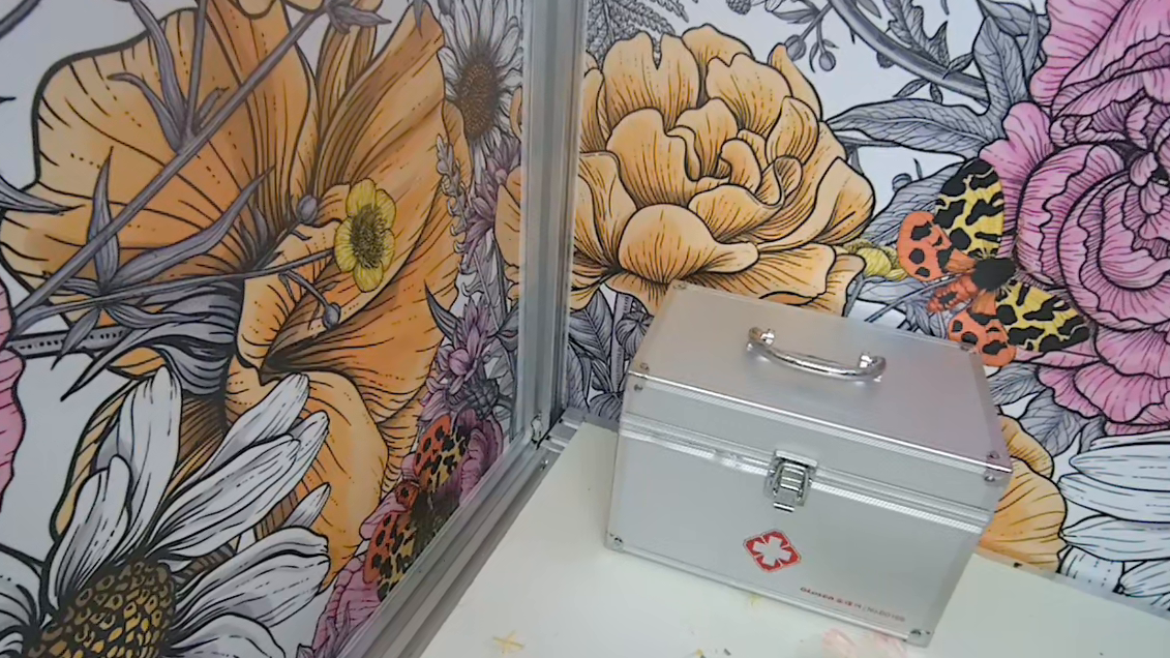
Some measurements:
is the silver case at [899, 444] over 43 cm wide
No.
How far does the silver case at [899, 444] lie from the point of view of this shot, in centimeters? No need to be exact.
45 cm.
